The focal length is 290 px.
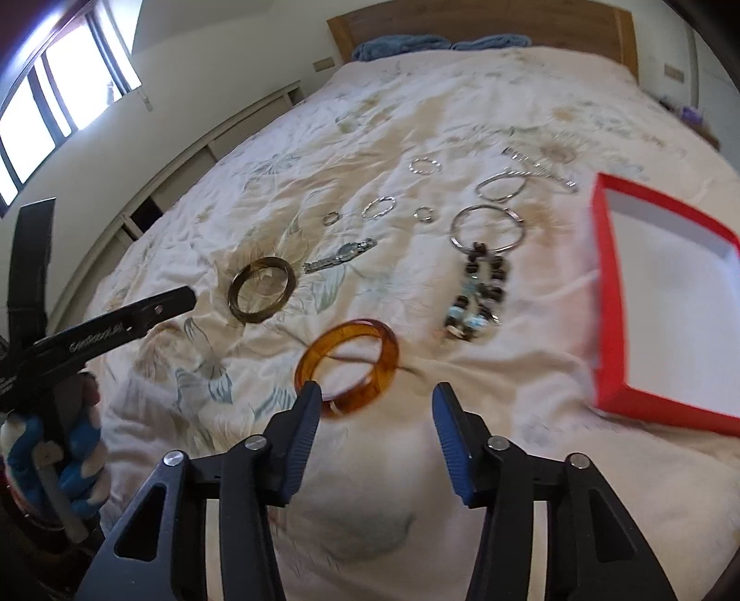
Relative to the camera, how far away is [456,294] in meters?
0.21

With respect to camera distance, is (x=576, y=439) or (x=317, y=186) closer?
(x=576, y=439)

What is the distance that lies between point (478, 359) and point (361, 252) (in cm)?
14.9

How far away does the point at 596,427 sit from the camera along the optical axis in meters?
0.12

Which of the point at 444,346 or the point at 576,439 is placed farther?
the point at 444,346

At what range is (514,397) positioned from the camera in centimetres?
15.2

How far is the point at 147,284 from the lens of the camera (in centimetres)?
38.2

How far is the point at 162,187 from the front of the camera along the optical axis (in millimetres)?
1053

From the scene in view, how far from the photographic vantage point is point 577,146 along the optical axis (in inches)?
10.46

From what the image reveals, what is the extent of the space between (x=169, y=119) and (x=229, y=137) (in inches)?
17.33

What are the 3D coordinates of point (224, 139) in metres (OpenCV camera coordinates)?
(-0.905, -1.045, 1.274)

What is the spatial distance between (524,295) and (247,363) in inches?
9.01

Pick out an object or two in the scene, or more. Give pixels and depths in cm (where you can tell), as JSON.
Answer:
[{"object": "amber bangle", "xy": [347, 364]}, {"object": "small watch", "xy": [340, 255], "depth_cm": 27.1}, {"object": "open red box", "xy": [666, 296]}, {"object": "silver hoop", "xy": [455, 240]}]

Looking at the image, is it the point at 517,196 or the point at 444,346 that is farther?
the point at 517,196

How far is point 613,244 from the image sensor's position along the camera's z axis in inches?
5.33

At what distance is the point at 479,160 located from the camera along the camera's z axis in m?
0.30

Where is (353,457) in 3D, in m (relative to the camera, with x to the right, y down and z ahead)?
(-0.013, 0.078, 0.142)

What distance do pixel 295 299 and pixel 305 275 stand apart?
3.1 cm
